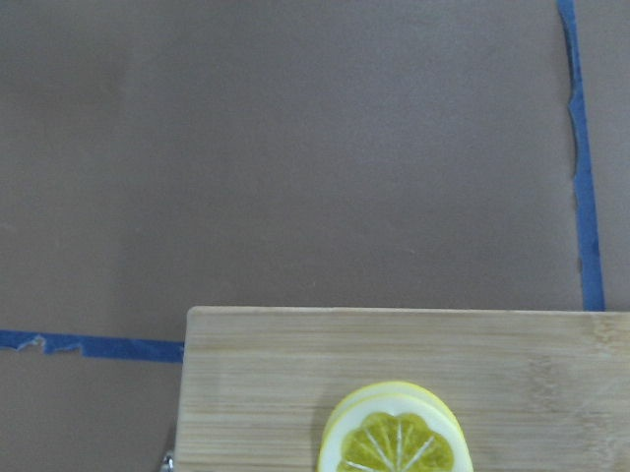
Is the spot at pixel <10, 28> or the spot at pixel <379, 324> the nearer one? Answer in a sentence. The spot at pixel <379, 324> is closer to the camera.
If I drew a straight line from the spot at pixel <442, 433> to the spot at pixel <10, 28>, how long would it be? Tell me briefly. About 33.0 centimeters, straight-line.
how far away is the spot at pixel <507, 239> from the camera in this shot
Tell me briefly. Looks like 23.3 centimeters.
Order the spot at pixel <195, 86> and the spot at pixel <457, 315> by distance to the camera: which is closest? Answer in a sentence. I'd say the spot at pixel <457, 315>.
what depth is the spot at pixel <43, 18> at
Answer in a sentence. The spot at pixel <43, 18> sits about 28.1 centimeters away.
